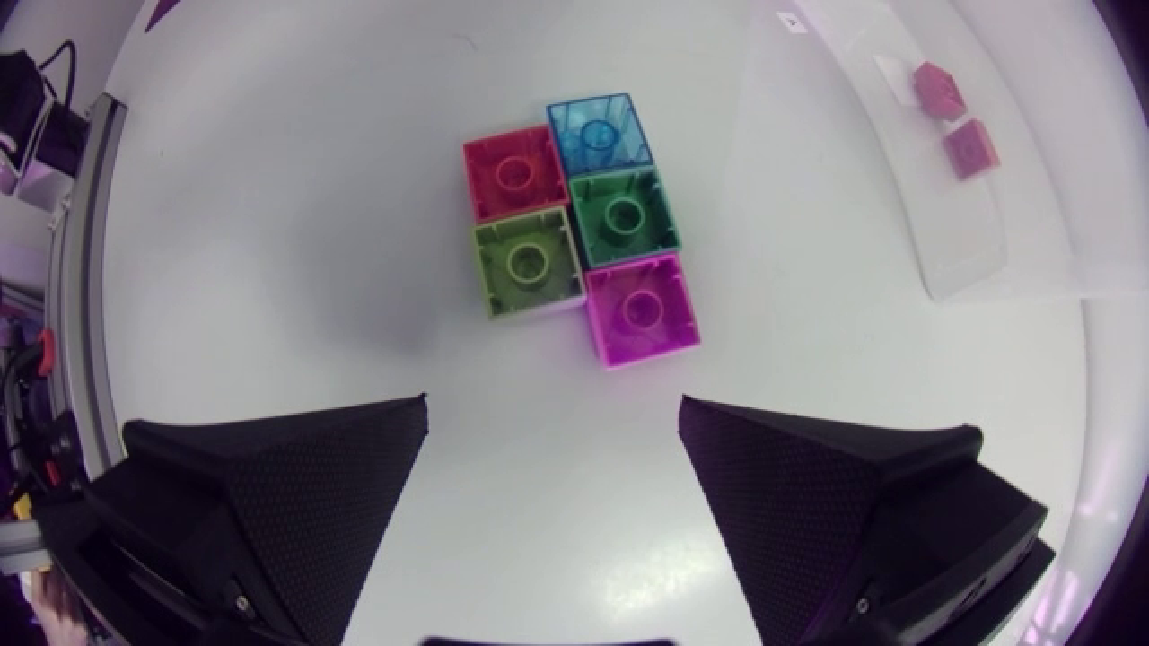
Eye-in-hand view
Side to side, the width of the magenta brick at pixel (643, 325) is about 3.3 centimetres.
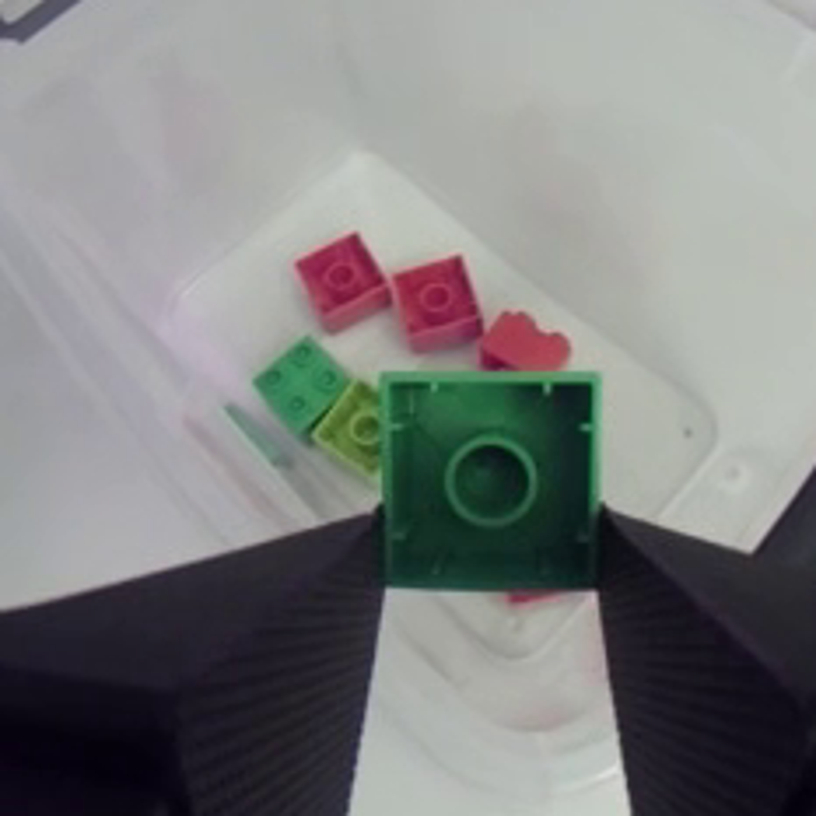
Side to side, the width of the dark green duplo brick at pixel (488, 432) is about 2.9 centimetres.
